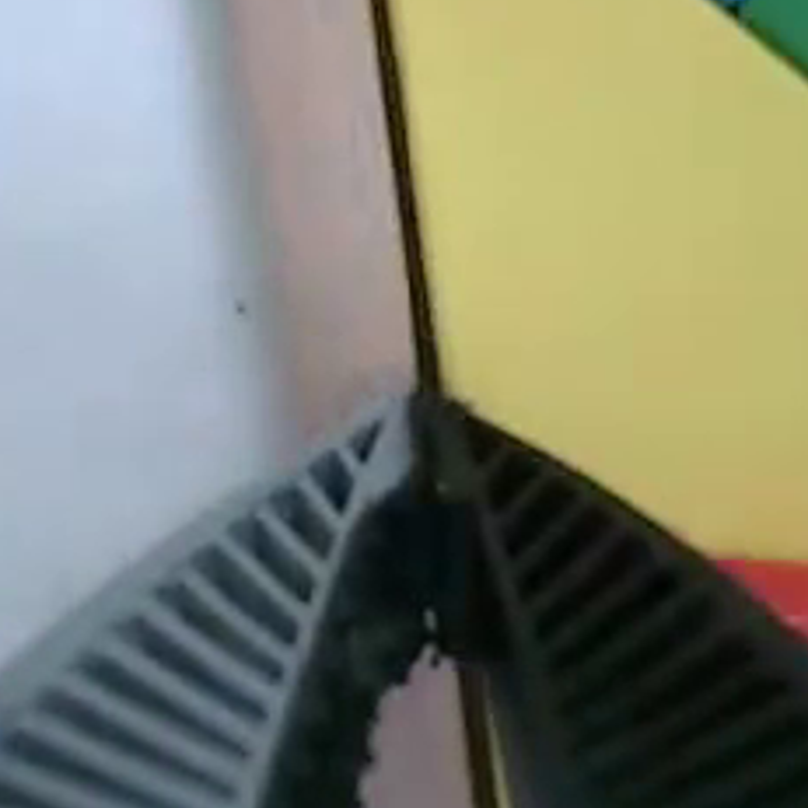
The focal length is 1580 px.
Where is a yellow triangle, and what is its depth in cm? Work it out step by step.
Pixel: (697, 288)
Endpoints: (437, 355), (723, 11)
Span in the image = √((723 − 437)² + (355 − 11)²) = 447 px
Actual span ≈ 3.3 cm
Distance from the camera = focal length × actual span ÷ span in the image = 1580 × 3.3 ÷ 447 = 11.7 cm
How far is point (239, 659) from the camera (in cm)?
9.5
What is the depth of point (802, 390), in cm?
11.8
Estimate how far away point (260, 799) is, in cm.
8.6
